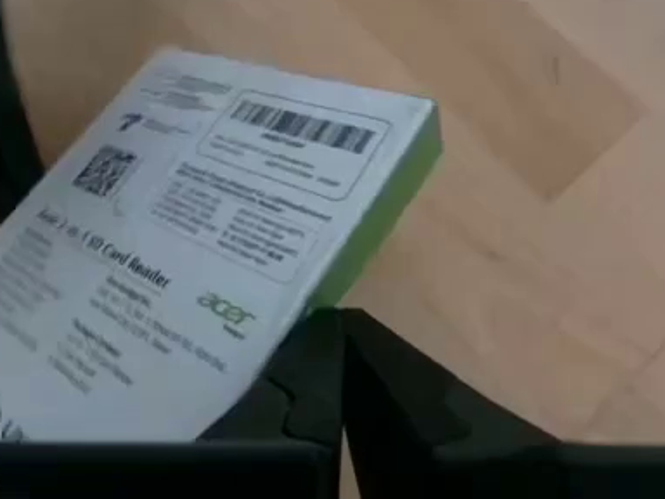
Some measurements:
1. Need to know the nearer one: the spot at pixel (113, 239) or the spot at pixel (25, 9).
the spot at pixel (113, 239)
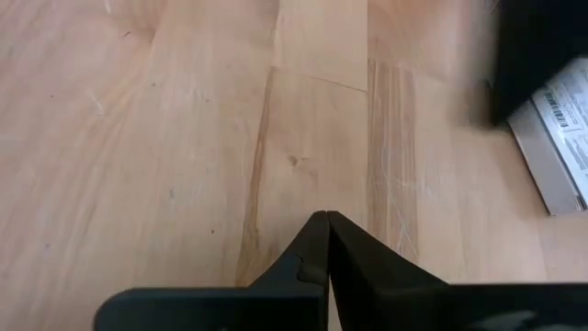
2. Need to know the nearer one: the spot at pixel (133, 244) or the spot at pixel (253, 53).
the spot at pixel (133, 244)
